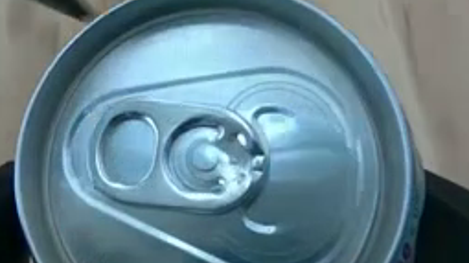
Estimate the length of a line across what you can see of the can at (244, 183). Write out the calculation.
True span: about 5.3 cm
Endpoints: (34, 251), (409, 130)
Span in the image = sqrt((409 - 34)^2 + (251 - 130)^2) = 394 px
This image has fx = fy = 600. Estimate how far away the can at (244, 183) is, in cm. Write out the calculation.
Distance = focal length * true span / span in the image = 600 * 5.3 / 394 = 8.1 cm
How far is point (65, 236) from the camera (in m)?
0.082
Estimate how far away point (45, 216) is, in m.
0.084
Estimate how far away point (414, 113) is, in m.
0.322
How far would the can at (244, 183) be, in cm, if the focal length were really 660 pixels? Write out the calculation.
Distance = focal length * true span / span in the image = 660 * 5.3 / 394 = 8.9 cm
